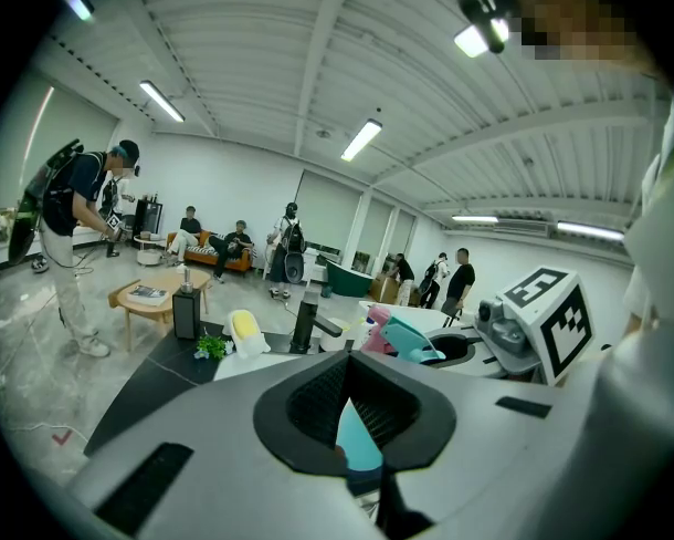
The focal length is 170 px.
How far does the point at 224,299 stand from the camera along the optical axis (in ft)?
6.403

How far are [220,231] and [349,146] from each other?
112.74 inches

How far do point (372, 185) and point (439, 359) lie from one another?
392.5 centimetres

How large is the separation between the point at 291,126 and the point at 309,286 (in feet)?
9.810

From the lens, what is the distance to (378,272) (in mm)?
4157

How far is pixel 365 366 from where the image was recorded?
8.4 cm

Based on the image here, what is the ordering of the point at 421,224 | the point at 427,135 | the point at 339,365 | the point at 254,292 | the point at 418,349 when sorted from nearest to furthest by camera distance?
1. the point at 339,365
2. the point at 418,349
3. the point at 427,135
4. the point at 254,292
5. the point at 421,224

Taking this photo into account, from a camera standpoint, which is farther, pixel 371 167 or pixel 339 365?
pixel 371 167

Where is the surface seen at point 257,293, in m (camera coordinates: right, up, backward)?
(-1.214, -0.363, -2.427)

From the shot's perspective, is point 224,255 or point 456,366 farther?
point 224,255

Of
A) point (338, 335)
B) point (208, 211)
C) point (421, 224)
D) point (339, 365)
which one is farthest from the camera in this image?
point (421, 224)

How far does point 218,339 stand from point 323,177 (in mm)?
3807

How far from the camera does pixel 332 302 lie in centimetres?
297.9

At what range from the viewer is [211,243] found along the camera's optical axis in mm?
2531

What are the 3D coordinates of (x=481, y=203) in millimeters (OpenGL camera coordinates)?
(2776, 1309, -2473)

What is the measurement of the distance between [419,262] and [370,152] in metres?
3.160

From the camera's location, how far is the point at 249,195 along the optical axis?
303.7 centimetres

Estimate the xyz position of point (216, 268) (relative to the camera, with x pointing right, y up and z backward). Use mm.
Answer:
(-1963, 29, -2391)

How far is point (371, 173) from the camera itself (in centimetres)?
330.0

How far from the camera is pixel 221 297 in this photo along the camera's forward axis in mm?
1964

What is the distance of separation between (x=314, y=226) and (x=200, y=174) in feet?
8.802

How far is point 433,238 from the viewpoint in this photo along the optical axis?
4379 millimetres

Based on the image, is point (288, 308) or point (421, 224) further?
point (421, 224)
